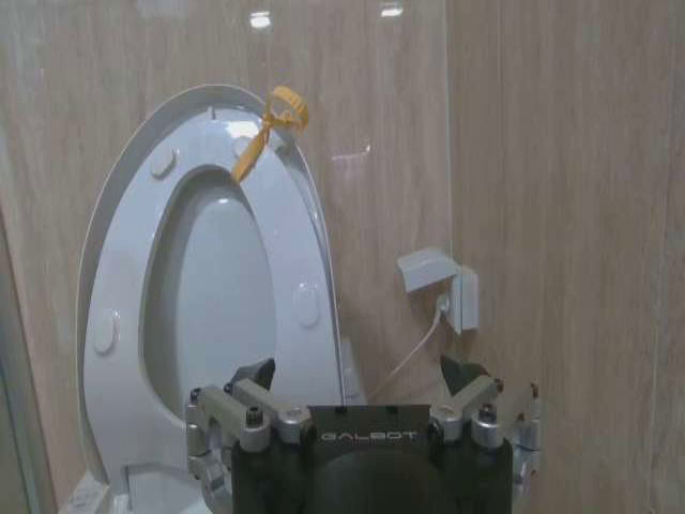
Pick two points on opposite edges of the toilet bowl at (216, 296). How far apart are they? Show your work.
Actual size ≈ 39.6 cm
Endpoints: (77, 311), (333, 285)
Apparent size = √((333 - 77)² + (311 - 285)²) = 257 px
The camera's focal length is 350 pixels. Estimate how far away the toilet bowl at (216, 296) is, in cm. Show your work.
Depth = focal length × actual size / apparent size = 350 × 39.6 / 257 = 53.9 cm
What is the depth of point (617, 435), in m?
0.35
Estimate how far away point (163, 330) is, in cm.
54.4
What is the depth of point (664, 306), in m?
0.30
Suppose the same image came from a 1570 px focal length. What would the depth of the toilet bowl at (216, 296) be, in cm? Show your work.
Depth = focal length × actual size / apparent size = 1570 × 39.6 / 257 = 241.9 cm
